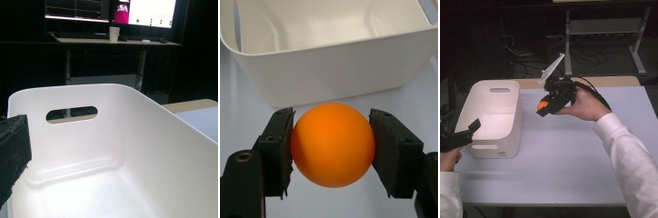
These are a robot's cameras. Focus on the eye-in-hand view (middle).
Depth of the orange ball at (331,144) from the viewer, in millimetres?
I'd estimate 73mm.

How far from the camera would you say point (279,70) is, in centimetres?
Around 20.2cm.

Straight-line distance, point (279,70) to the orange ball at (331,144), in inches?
The distance is about 5.9in.

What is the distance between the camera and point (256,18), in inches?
Maybe 12.4in.

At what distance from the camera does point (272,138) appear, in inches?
Point (272,138) sits about 2.8in away.

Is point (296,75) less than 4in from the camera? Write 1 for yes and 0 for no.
0

